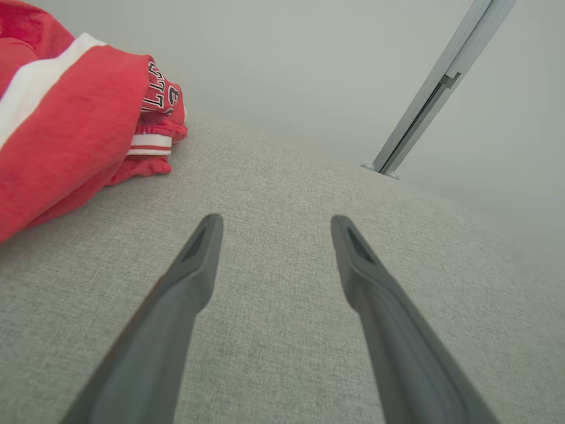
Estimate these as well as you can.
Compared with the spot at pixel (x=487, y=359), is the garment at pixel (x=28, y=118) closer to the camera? Yes
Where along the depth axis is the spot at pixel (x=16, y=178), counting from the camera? 145 millimetres
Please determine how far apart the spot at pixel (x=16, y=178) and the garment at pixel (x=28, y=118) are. 36 millimetres
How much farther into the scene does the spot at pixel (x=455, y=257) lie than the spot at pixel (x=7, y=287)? 151 millimetres
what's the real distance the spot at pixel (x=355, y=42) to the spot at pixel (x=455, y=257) 459 millimetres
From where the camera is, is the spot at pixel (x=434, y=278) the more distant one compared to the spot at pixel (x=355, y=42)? No
